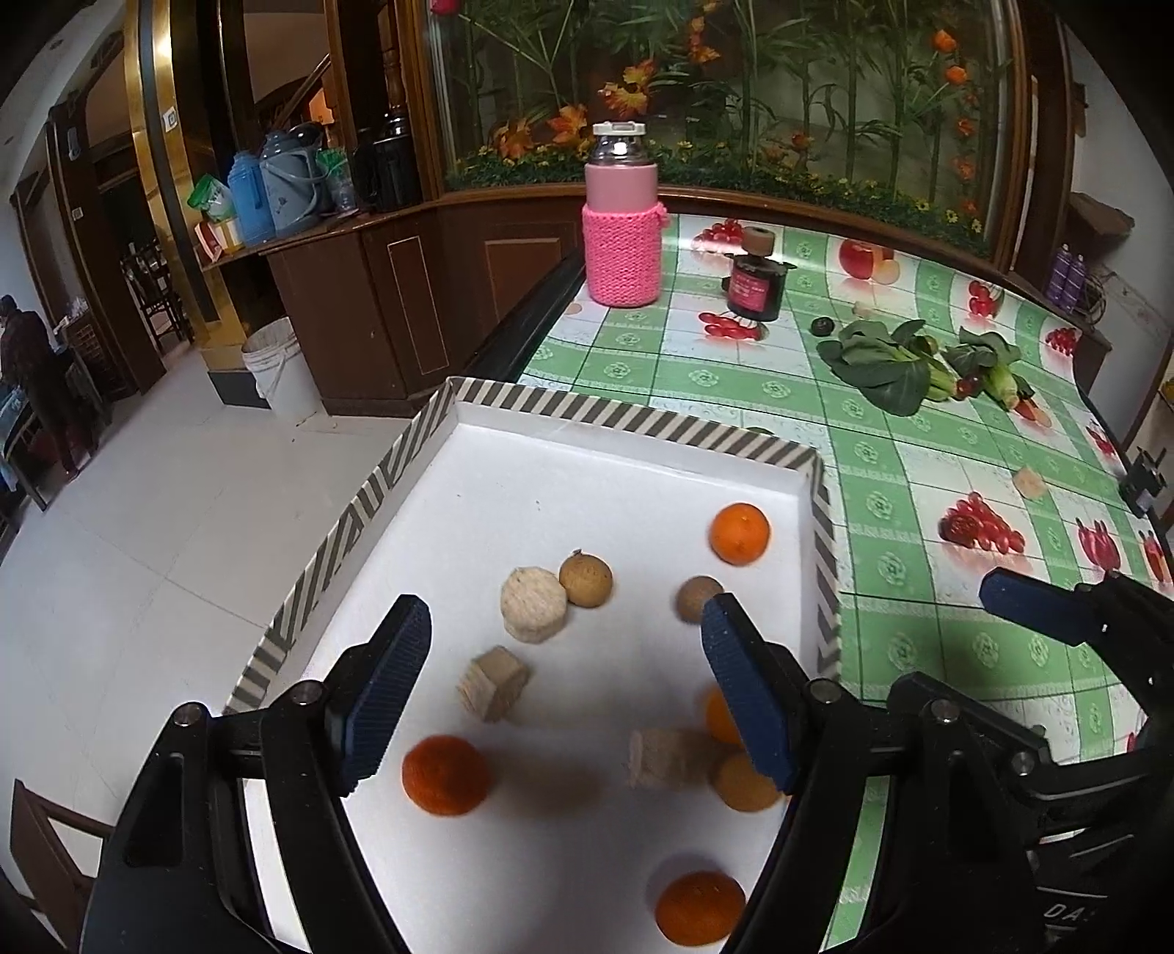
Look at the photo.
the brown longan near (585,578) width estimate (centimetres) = 2.5
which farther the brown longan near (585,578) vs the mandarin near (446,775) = brown longan
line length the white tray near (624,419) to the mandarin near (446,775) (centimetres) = 19.7
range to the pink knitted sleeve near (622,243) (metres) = 0.373
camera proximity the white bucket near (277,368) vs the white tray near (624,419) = white tray
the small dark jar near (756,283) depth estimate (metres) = 0.377
